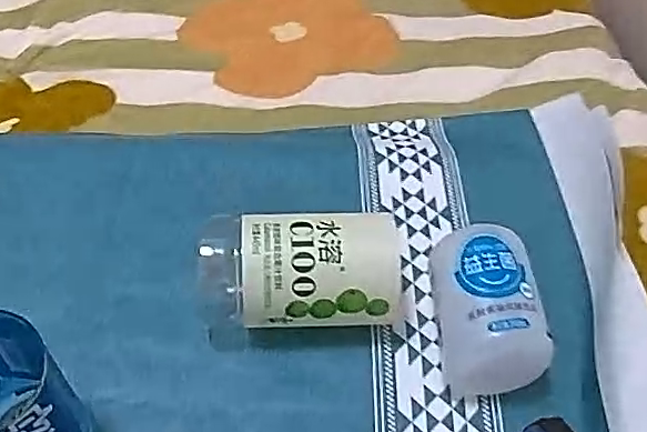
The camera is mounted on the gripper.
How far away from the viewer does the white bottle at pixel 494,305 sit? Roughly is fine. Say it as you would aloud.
three hundred twenty-three millimetres

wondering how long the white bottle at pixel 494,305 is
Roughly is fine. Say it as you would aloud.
ninety millimetres

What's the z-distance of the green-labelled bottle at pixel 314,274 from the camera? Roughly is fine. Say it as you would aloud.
three hundred forty-six millimetres

